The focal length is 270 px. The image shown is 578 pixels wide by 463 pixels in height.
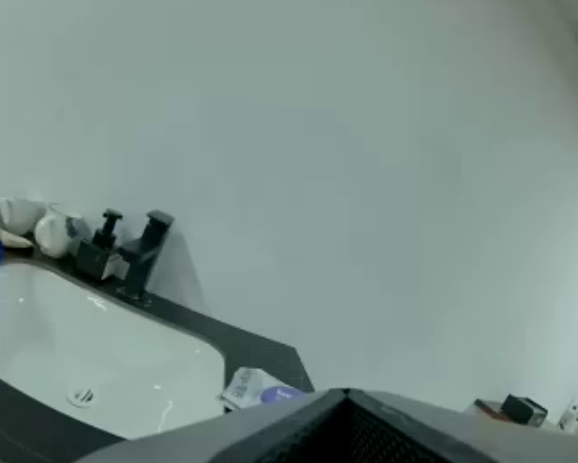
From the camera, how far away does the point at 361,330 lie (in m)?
0.678

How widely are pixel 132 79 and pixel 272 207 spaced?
412 millimetres

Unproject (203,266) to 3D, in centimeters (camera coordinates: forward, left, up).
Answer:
(59.0, 19.0, -7.4)

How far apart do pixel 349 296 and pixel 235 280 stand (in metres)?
0.287

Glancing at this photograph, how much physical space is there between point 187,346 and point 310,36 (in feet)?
2.359

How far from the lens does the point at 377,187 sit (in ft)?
2.108

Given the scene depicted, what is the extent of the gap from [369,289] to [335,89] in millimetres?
504

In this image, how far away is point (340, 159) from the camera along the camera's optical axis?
2.028ft

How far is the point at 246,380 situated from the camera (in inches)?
14.48

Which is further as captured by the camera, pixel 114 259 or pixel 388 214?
pixel 388 214

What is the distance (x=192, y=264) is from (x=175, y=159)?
22.5cm

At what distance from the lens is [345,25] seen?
57.8 centimetres

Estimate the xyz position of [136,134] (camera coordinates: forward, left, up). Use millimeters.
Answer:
(529, 320, 203)

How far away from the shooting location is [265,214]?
604mm

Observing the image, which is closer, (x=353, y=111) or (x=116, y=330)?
(x=116, y=330)

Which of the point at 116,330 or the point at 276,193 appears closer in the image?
the point at 116,330

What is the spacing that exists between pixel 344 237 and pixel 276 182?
0.207m

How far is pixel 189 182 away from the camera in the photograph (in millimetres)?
564

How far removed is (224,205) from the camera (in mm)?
585

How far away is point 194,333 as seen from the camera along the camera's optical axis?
0.502 meters

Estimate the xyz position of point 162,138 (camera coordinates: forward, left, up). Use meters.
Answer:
(0.542, 0.264, 0.195)
